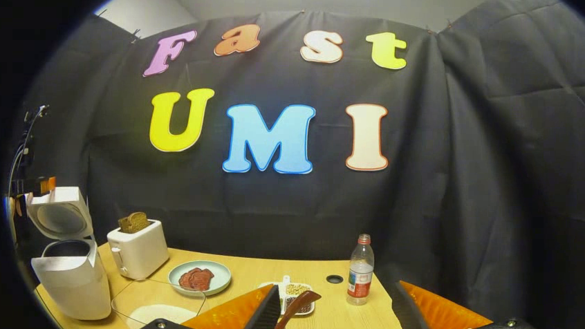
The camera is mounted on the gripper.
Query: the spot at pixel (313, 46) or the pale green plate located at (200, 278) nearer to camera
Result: the pale green plate located at (200, 278)
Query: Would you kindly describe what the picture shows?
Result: The picture shows a wooden table with a toaster, dishes of food, a clear bottle and a white appliance with its lid open, in front of a black curtain decorated with colorful letters.
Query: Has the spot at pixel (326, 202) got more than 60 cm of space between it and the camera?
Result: yep
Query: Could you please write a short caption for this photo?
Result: A gripper's view of a tabletop food setup beneath colorful letters on a black curtain.
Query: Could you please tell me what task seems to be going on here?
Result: A gripper seems to be preparing or arranging food on a table.
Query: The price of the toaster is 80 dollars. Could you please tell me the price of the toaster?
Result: The toaster's price is 80 dollars.
